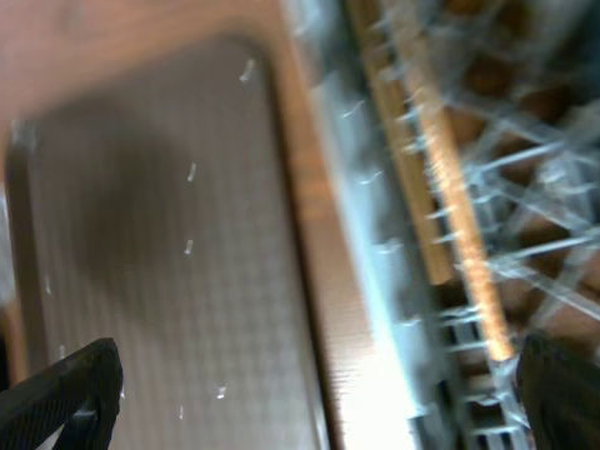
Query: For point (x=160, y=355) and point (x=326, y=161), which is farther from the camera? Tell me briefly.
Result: Point (x=160, y=355) is further.
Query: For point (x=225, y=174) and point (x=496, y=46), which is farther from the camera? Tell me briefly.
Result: Point (x=225, y=174) is further.
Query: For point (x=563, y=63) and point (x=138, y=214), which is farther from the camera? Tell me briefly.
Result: Point (x=138, y=214) is further.
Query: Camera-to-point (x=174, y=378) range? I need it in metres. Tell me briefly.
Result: Its depth is about 0.349 metres.
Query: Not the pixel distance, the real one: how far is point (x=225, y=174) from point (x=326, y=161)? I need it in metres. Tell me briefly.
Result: Close to 0.086 metres.
